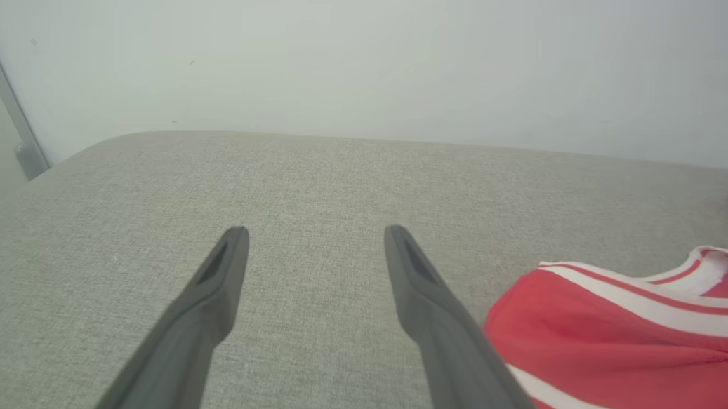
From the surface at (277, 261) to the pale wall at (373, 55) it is 43 centimeters.
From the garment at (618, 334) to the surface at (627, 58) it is 53 centimeters.
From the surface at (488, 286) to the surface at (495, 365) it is 17 centimeters.
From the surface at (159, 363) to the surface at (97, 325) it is 18 centimeters.
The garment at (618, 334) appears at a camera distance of 20 centimeters.
